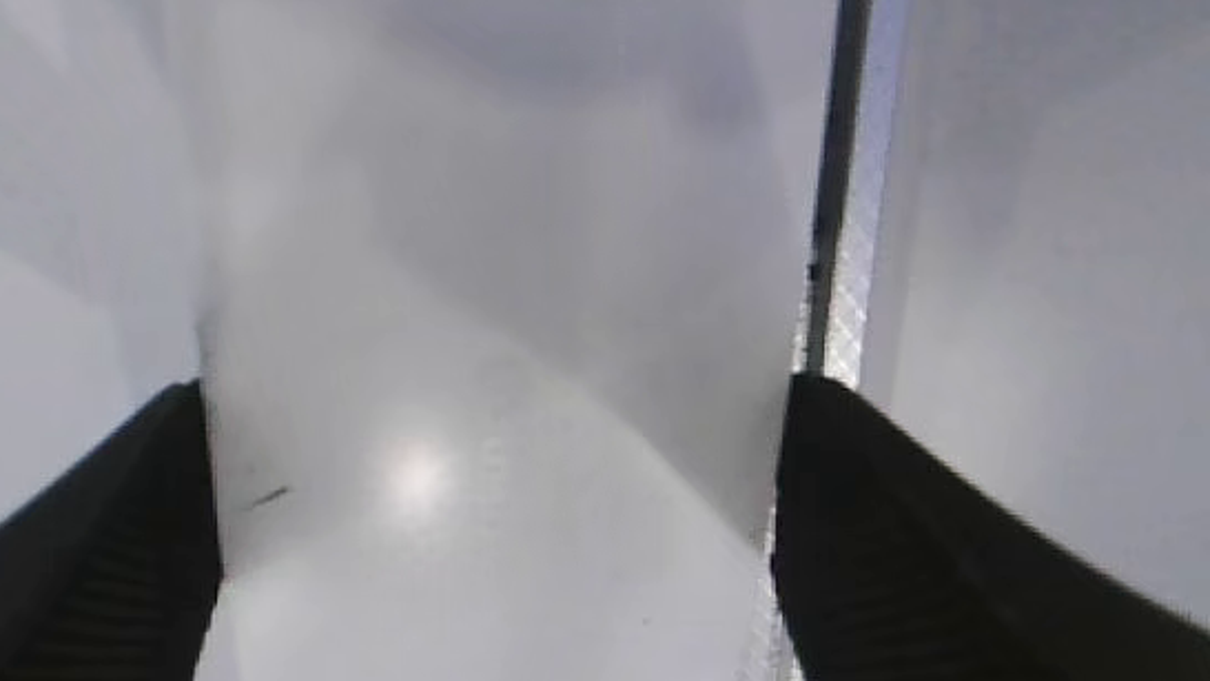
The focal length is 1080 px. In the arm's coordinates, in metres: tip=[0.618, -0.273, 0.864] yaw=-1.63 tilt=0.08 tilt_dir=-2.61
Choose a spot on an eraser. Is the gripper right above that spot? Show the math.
Eraser: pixel (501, 218)
Going straight down, the gripper lands at: (479, 283)
Error right in the image ~ 0.000 m
Error up in the image ~ 0.032 m
Image right, in the arm's axes = (cos(yaw), sin(yaw)) = (cos(-1.63), sin(-1.63)) = (-0.059, -0.998)
Image up, in the arm's axes = (-sin(yaw), cos(yaw)) = (0.998, -0.059)
Move = error right * image right + error up * image up = 0.000 * (-0.059, -0.998) + 0.032 * (0.998, -0.059) = (0.032, -0.002) m
Target = tip + move = (0.618, -0.273) + (0.032, -0.002) = (0.650, -0.275) m
Length of the move = sqrt(0.032**2 + (-0.002)**2) = 0.032 m
Lined up (within 0.02 m)? 0.032 >= 0.02, so no
